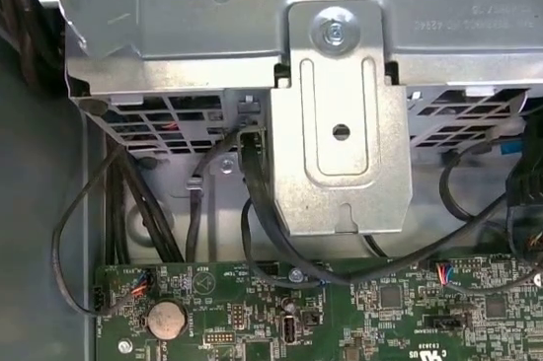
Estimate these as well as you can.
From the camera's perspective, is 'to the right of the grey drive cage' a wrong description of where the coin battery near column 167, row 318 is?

Yes

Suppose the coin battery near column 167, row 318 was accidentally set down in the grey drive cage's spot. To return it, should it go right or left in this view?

Left

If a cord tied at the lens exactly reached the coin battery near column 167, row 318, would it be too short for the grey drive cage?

No

